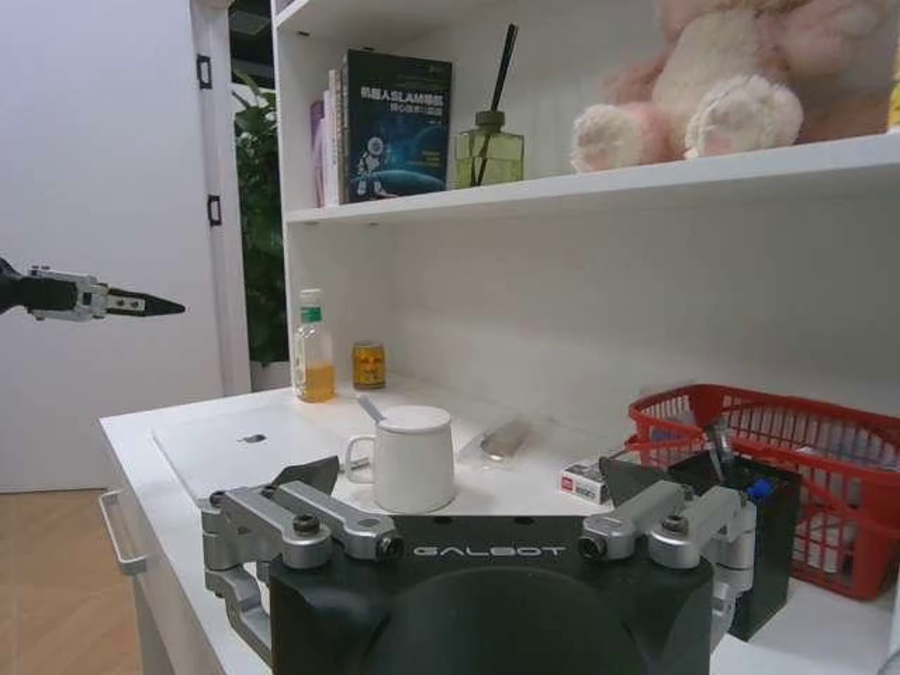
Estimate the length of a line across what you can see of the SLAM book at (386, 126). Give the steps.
Actual size ≈ 19.0 cm
Opposite edges: (343, 126), (447, 126)
Size in pixels = 447 - 343 = 104 px
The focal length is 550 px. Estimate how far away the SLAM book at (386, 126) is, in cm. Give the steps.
Distance = focal length · actual size / size in pixels = 550 · 19.0 / 104 = 100.5 cm
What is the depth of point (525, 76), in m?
0.85
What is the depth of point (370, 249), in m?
1.17
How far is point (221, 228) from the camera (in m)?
2.32
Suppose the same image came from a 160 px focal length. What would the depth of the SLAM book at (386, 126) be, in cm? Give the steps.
Distance = focal length · actual size / size in pixels = 160 · 19.0 / 104 = 29.2 cm
